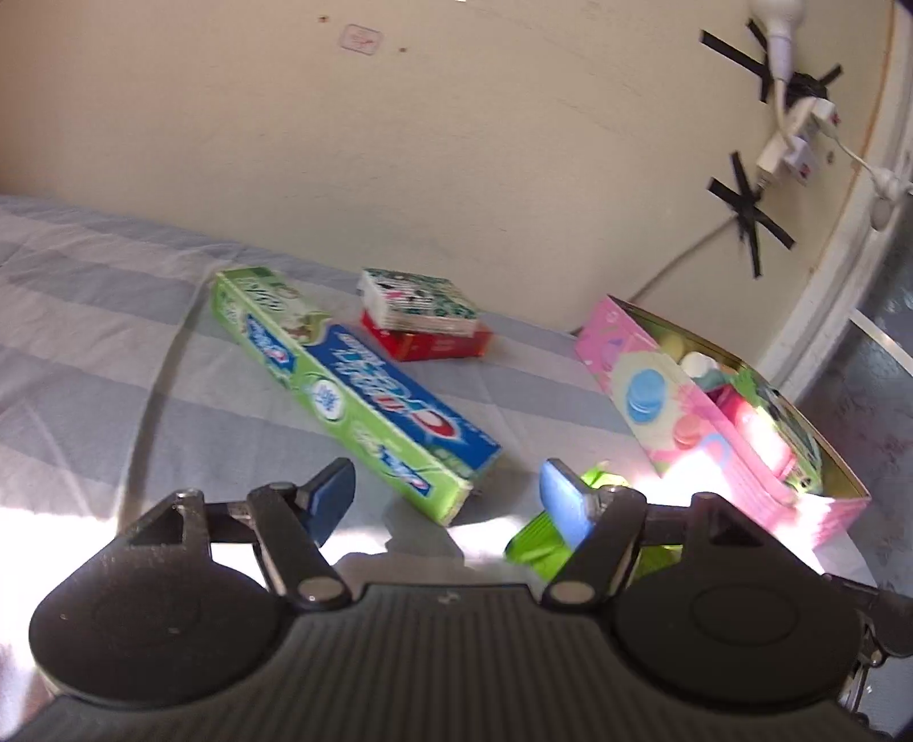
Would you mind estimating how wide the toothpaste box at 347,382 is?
47 millimeters
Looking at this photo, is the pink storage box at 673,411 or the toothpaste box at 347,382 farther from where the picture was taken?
the pink storage box
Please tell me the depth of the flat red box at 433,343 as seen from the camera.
303 millimeters
